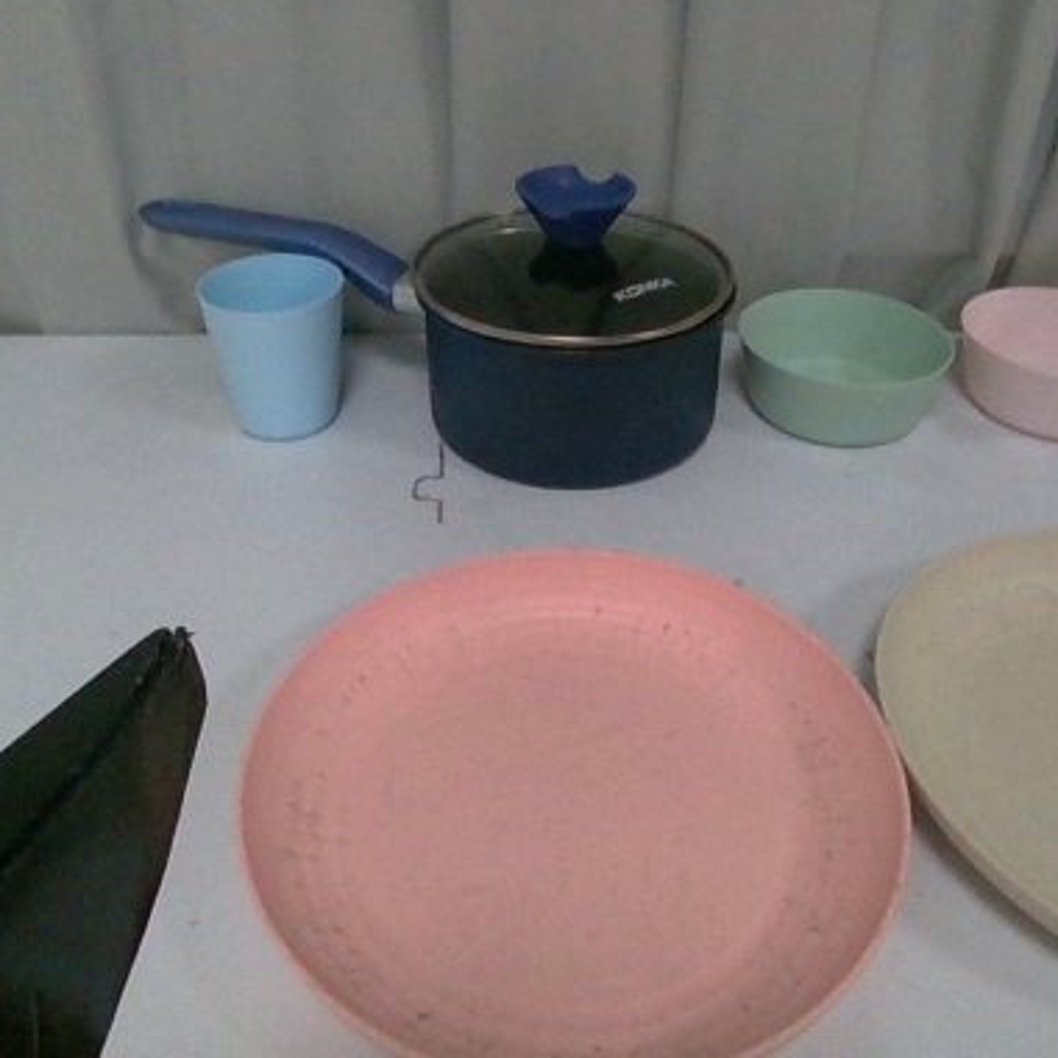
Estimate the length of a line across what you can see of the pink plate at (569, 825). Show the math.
Physical span ≈ 22.5 cm
Edges: (240, 804), (906, 804)
Apparent span = 906 - 240 = 666 px
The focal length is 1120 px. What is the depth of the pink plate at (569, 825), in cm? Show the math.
Distance from the camera = focal length * physical span / apparent span = 1120 * 22.5 / 666 = 37.8 cm
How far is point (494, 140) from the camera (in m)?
0.634
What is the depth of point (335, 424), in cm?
63.9
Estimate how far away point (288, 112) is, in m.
0.619
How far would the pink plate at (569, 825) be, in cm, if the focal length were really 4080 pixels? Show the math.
Distance from the camera = focal length * physical span / apparent span = 4080 * 22.5 / 666 = 137.8 cm
